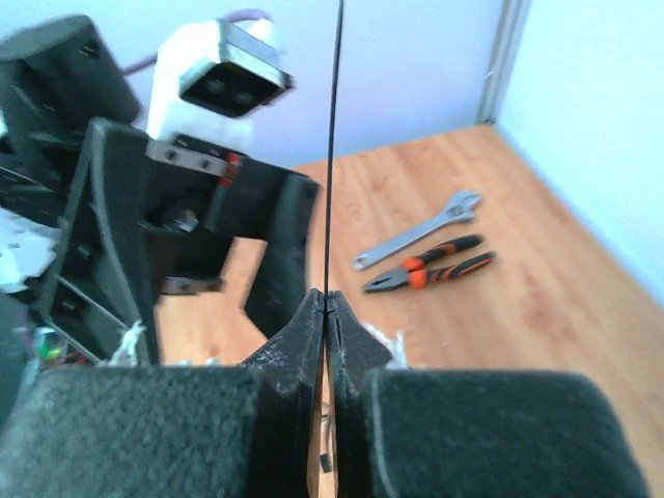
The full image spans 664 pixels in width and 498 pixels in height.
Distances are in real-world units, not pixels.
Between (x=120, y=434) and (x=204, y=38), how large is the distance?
201 mm

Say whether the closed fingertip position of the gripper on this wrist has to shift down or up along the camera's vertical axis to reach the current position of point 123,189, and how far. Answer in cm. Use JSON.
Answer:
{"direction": "up", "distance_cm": 4.4}

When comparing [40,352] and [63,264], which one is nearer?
[63,264]

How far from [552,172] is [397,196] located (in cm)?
28.2

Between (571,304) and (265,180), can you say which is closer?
(265,180)

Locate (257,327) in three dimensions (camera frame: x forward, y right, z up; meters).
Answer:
(0.263, -0.046, -0.053)

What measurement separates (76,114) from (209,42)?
0.097m

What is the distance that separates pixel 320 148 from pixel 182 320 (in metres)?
0.431

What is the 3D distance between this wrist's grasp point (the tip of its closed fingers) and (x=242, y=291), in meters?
0.472

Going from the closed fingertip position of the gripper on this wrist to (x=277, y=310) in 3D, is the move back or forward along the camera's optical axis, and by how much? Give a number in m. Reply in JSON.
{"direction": "forward", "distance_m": 0.103}

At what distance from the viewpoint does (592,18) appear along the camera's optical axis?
1.846 feet

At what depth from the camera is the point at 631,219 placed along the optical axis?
0.571 meters

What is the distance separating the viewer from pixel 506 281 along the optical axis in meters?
0.576

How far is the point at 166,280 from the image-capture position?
237mm

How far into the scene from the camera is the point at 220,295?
0.599 metres

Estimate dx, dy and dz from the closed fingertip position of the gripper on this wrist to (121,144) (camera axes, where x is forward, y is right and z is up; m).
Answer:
(0.023, -0.083, 0.063)

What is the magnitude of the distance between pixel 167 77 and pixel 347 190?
0.534 metres

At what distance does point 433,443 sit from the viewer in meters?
0.031

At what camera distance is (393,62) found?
0.727 meters

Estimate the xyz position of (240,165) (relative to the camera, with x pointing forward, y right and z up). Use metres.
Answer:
(0.232, -0.051, 0.047)

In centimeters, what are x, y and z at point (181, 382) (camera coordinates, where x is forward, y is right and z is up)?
(3.4, -1.3, -1.2)

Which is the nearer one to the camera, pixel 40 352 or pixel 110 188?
pixel 110 188

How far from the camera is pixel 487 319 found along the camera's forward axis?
0.541m

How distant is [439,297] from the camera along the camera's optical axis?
56.8cm

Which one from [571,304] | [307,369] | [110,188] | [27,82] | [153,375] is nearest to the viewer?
[153,375]

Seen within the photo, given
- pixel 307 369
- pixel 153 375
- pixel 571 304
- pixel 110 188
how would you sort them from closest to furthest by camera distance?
1. pixel 153 375
2. pixel 307 369
3. pixel 110 188
4. pixel 571 304

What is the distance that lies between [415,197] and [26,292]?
1.864 feet
